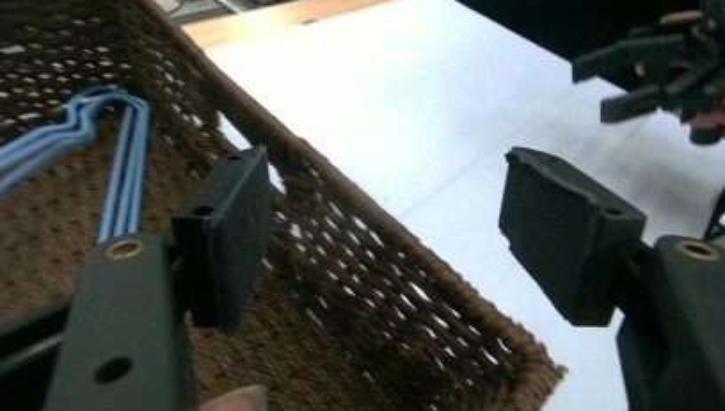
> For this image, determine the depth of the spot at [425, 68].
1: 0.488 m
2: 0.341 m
1
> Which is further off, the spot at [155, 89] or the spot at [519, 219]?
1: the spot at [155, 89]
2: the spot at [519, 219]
1
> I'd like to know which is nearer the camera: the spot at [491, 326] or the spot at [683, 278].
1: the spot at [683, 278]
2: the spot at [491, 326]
1
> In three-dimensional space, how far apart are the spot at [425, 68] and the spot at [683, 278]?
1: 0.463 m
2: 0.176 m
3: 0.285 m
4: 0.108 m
1
